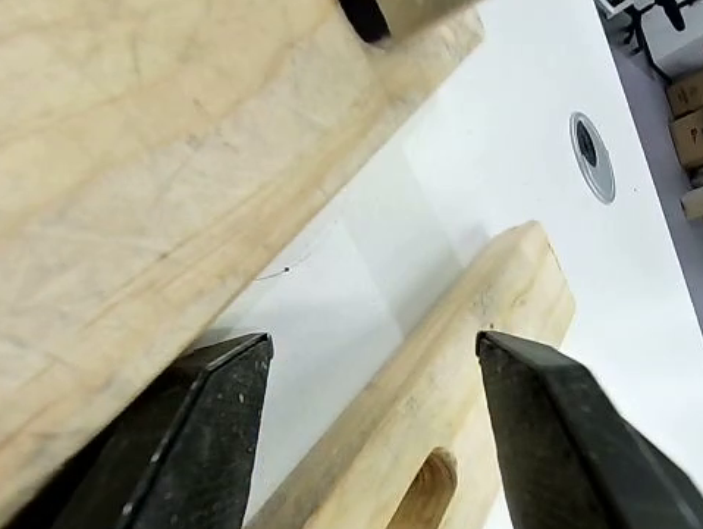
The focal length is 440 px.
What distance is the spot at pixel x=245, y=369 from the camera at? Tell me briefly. Looks like 8.2 cm.
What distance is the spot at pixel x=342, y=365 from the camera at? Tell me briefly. Looks like 11.1 cm.
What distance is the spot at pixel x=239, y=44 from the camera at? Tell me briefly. Looks like 8.7 cm.
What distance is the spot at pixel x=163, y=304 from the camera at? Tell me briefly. Looks like 6.8 cm.
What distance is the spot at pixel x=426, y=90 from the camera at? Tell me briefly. Looks like 13.2 cm.
